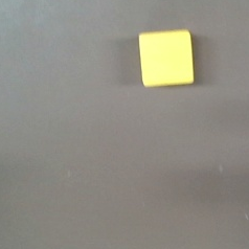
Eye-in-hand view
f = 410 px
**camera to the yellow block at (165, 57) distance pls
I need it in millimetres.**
It's about 388 millimetres away.

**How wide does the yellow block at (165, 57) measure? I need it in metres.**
0.052 metres or so.

